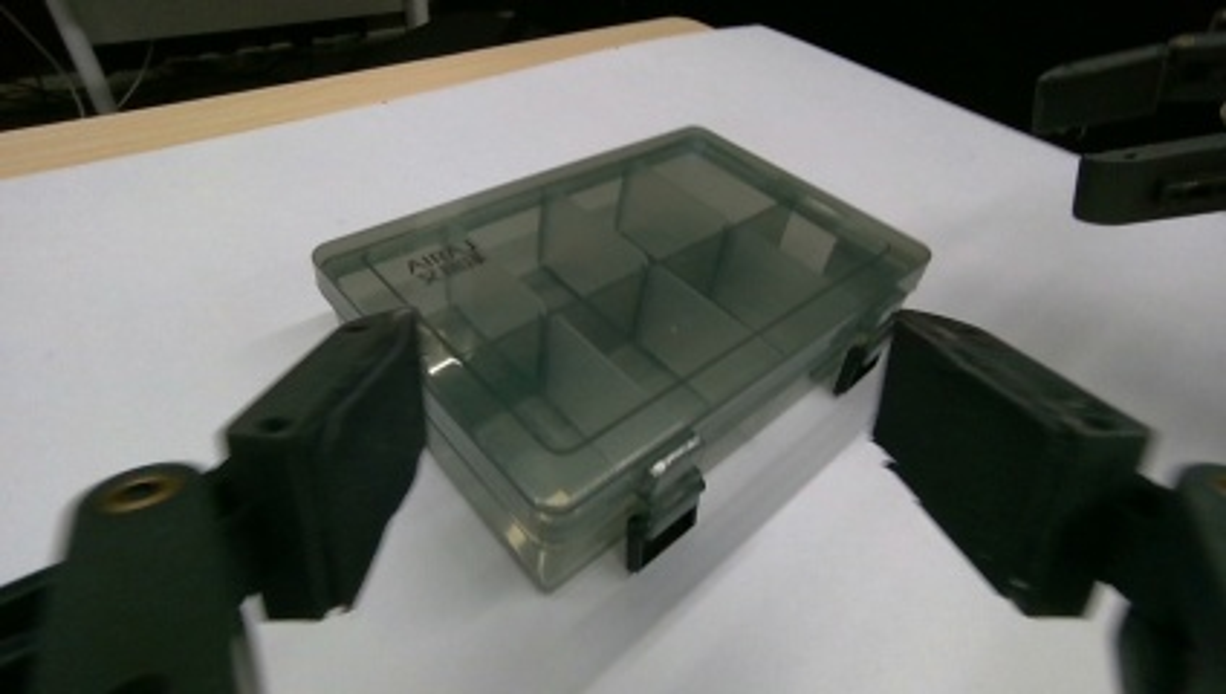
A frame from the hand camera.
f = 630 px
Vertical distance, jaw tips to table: 0.106 meters
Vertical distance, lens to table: 0.183 meters
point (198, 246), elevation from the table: 0.000 meters
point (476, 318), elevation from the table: 0.044 meters
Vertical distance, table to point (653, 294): 0.037 meters
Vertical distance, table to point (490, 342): 0.044 meters
